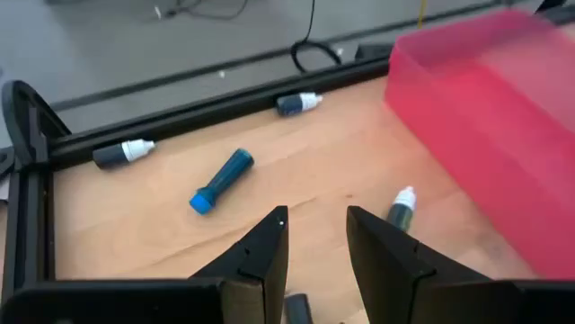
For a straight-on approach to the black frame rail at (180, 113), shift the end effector twelve centimetres left and one centimetre up.
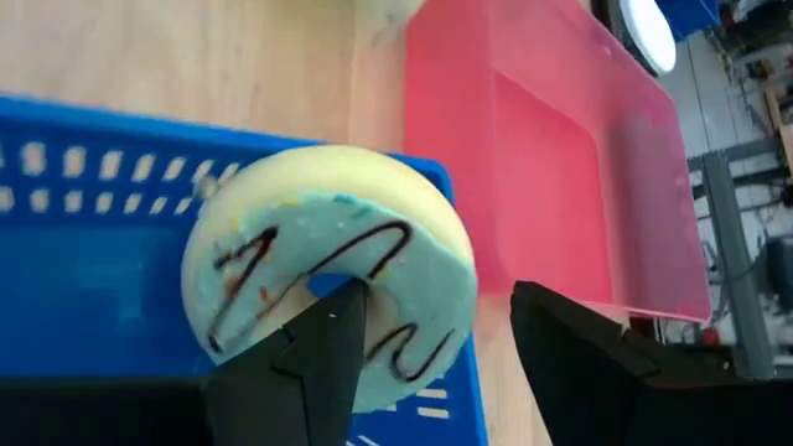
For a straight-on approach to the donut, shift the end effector three centimetres left and one centimetre up.
